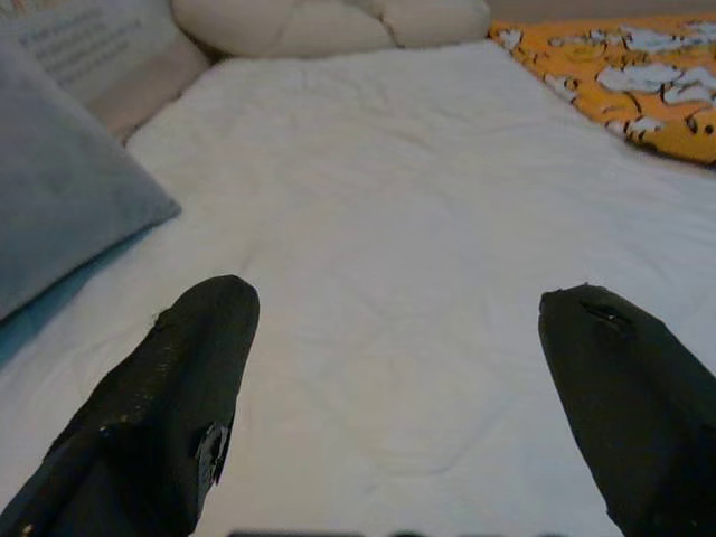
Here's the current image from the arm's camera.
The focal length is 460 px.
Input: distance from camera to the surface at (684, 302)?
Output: Depth: 38.6 centimeters.
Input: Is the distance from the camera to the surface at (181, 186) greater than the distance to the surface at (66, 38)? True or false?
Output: False.
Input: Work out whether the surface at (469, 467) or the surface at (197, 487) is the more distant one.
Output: I'd go with the surface at (469, 467).
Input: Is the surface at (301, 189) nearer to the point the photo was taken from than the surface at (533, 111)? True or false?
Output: True.
